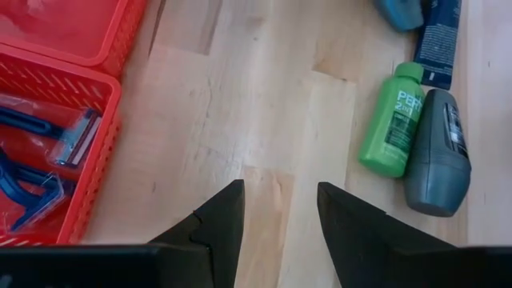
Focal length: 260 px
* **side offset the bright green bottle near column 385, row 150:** right by 9 cm
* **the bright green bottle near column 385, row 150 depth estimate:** 20 cm
